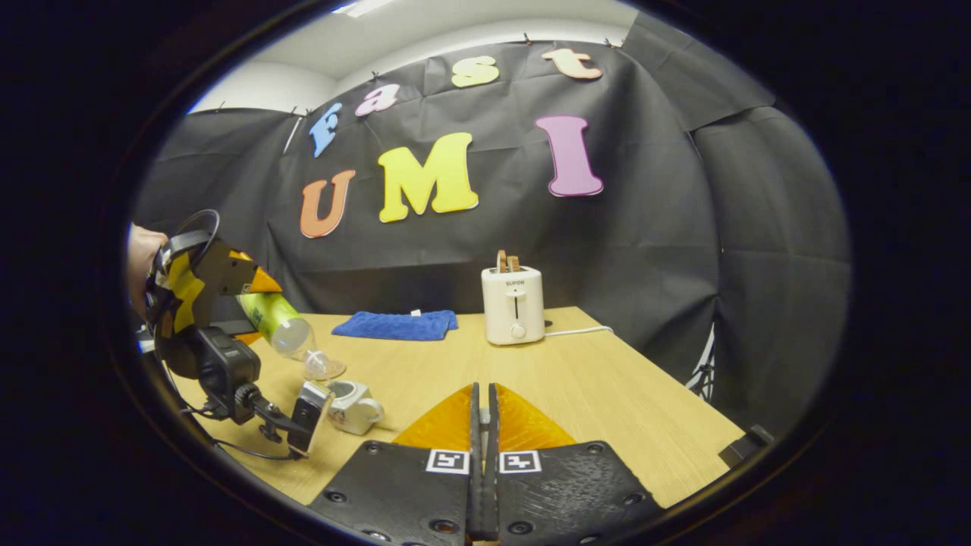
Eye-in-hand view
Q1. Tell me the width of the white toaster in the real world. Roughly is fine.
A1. around 12 centimeters

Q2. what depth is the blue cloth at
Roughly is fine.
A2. around 68 centimeters

